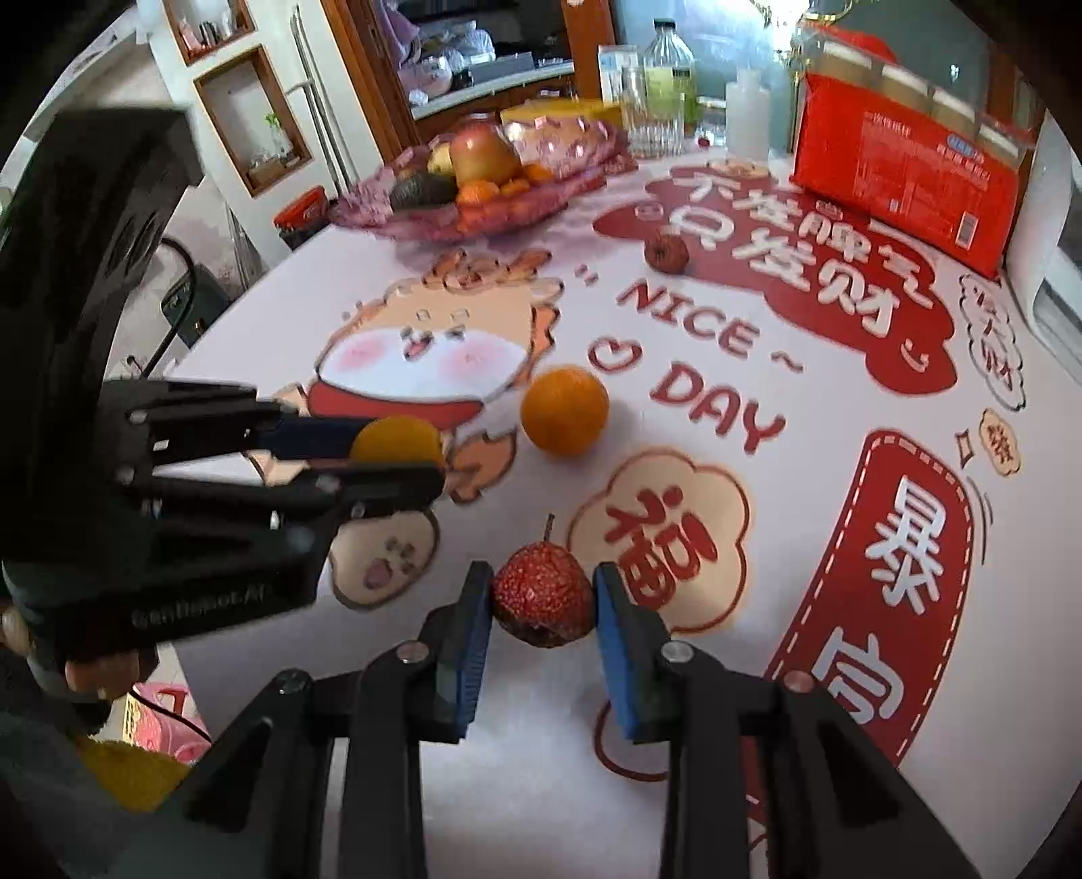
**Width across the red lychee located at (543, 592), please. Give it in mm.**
27

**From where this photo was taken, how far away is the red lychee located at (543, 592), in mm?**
102

